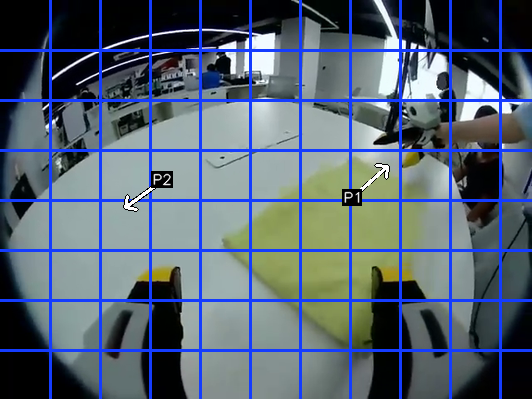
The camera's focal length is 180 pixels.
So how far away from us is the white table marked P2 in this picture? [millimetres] 234 mm
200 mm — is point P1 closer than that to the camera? no
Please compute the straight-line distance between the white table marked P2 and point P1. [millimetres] 610 mm
